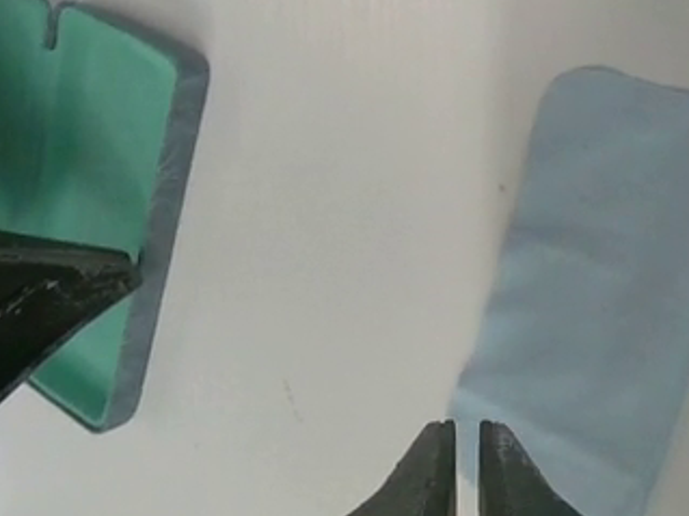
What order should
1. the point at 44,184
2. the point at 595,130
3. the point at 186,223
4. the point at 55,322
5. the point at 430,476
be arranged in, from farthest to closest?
1. the point at 44,184
2. the point at 186,223
3. the point at 55,322
4. the point at 595,130
5. the point at 430,476

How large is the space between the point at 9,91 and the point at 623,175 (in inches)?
9.32

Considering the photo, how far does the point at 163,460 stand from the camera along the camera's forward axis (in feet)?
1.21

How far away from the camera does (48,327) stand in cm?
31.2

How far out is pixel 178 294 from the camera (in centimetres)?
34.8

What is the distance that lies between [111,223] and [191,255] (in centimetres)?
3.4

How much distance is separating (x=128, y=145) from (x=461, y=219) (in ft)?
0.44

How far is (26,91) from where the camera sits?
13.89 inches

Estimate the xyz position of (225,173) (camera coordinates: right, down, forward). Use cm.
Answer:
(-4.2, -3.0, 32.4)

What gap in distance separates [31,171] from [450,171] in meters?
0.18

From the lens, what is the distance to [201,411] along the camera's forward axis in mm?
349

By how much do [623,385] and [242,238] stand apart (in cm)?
15.1

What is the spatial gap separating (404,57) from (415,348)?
9.4 cm

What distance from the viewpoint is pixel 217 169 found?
326 mm

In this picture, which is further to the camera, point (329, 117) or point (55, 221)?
point (55, 221)

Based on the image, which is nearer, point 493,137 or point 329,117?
point 493,137

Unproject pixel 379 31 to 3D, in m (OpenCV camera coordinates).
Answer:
(0.012, -0.071, 0.277)

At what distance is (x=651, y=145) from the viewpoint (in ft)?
0.75

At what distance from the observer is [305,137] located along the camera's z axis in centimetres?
30.0

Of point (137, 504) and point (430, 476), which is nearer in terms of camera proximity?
point (430, 476)

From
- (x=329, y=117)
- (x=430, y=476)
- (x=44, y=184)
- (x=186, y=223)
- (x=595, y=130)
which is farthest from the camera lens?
(x=44, y=184)

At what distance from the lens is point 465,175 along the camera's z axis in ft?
0.87

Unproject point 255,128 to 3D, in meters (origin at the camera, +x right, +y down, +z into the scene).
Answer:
(-0.030, -0.045, 0.313)
